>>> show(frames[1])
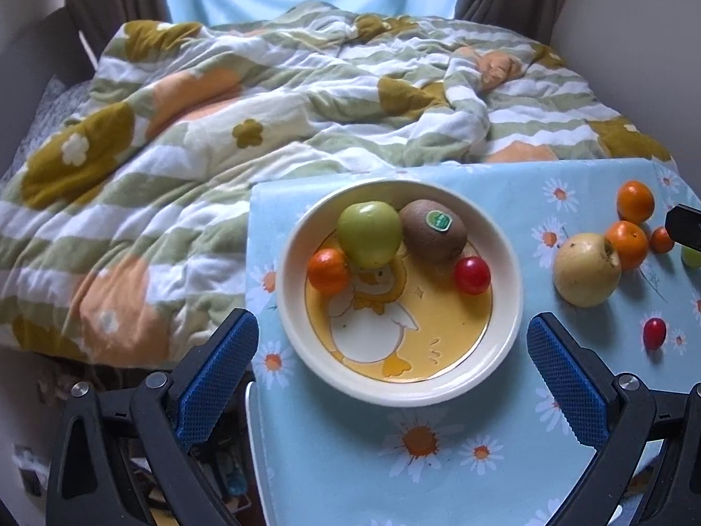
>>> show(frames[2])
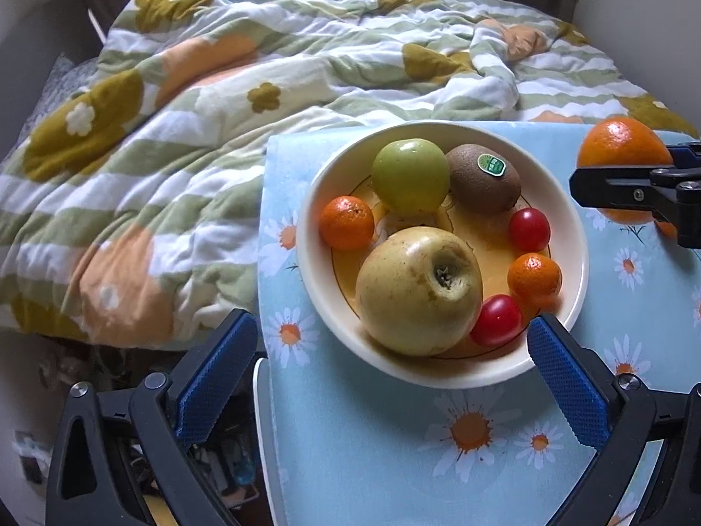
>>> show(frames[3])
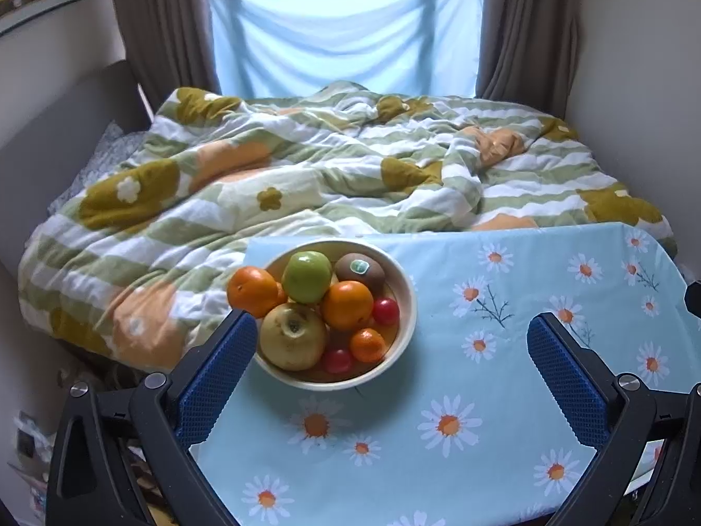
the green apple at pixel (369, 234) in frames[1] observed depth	10 inches
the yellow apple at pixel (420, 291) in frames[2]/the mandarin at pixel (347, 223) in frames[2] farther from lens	the mandarin
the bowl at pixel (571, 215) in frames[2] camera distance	8 inches
